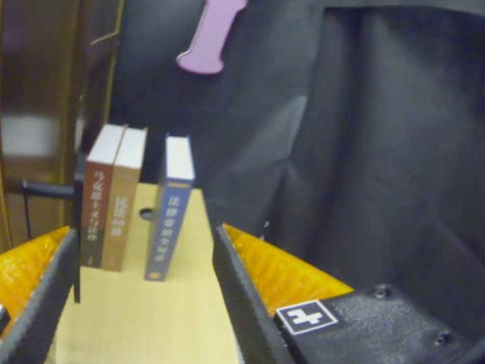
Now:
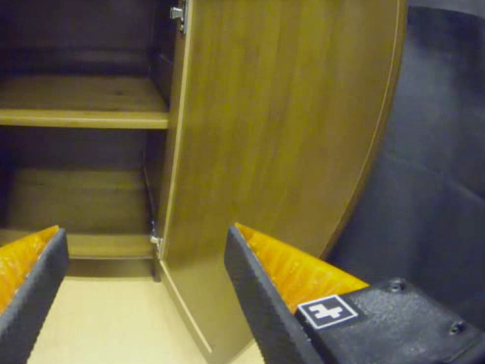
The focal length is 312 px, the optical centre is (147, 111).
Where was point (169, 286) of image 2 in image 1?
hidden
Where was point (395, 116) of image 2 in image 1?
[384, 135]
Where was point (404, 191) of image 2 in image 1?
[381, 225]
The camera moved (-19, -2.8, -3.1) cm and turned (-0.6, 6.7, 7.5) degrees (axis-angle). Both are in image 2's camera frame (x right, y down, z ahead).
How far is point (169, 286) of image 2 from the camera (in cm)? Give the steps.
Same point in image 1: hidden, so can't triangulate
Depth: about 44.5 cm
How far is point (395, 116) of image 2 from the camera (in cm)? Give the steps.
Same point in image 1: (384, 135)
Lens distortion: too large to triangulate
Depth: about 61.9 cm
